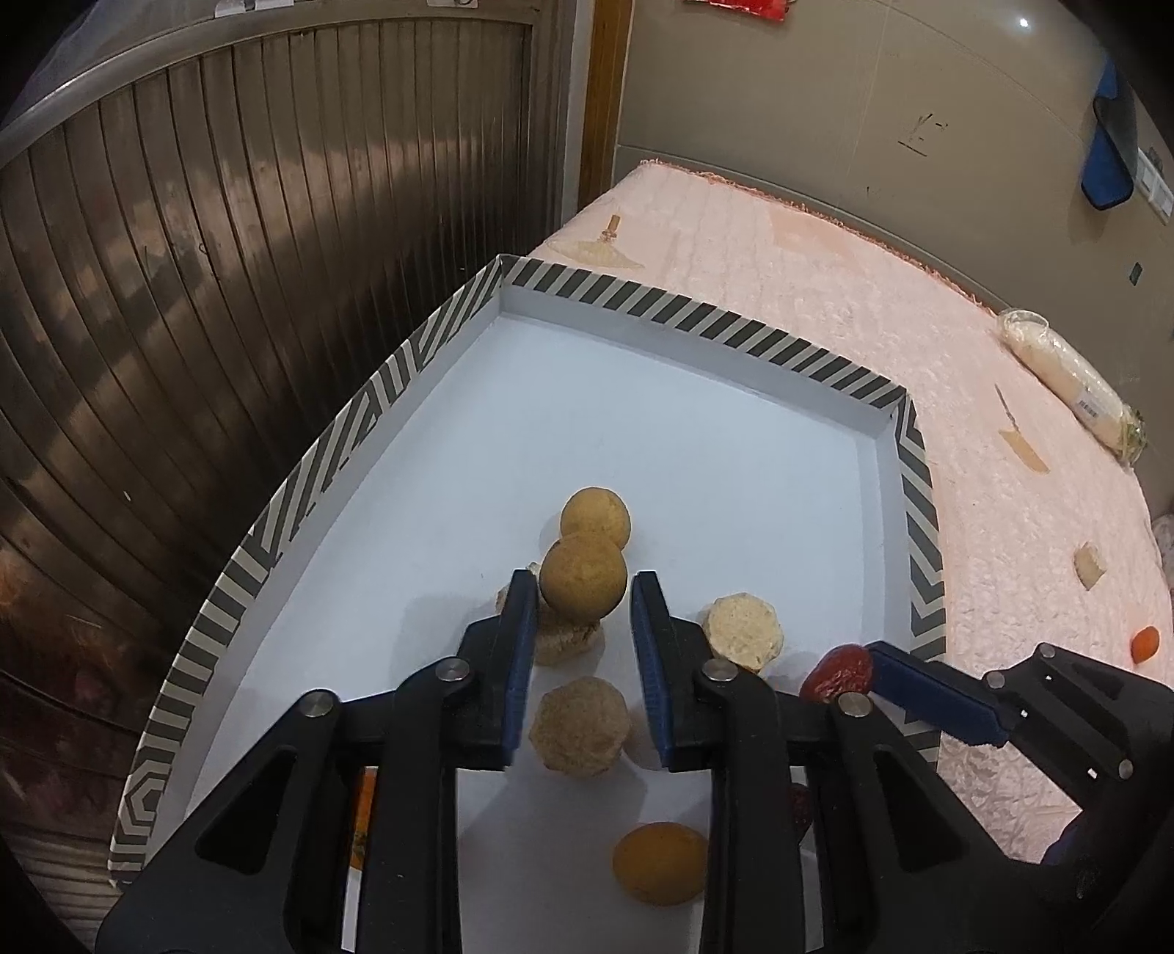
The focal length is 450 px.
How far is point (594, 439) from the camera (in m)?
0.19
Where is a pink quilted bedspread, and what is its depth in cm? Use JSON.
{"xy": [711, 240], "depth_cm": 33.7}
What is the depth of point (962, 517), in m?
0.18
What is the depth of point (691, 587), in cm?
15.4
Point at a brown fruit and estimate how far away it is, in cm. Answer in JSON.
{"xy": [585, 571], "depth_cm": 11.2}
